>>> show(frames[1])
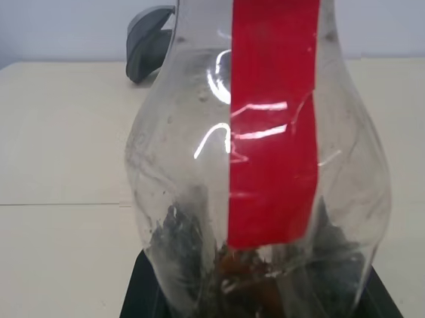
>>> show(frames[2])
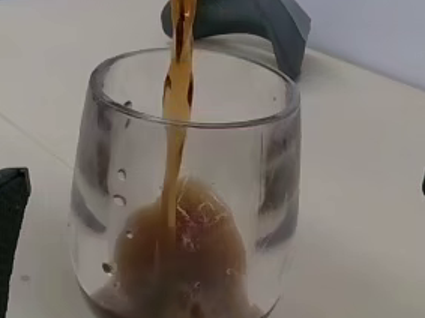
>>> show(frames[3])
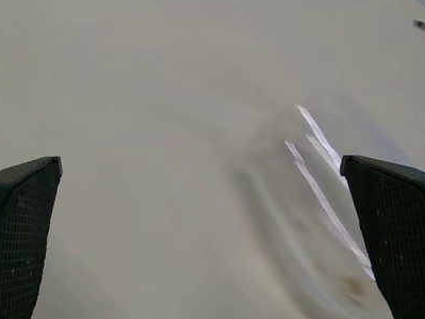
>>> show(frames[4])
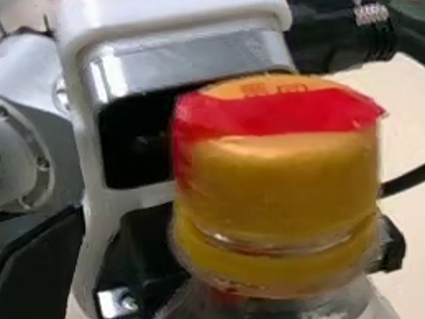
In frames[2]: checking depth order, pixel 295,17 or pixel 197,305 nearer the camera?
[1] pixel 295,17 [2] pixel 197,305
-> 2
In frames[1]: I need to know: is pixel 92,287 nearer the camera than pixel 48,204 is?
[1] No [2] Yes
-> 2
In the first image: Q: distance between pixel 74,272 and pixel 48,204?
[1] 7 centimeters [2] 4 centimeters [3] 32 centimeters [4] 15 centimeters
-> 1
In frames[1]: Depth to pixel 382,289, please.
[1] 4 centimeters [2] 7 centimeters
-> 2
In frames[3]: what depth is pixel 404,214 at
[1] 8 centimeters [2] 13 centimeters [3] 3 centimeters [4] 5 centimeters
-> 1
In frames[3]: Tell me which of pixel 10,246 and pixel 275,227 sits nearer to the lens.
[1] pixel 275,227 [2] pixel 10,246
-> 2
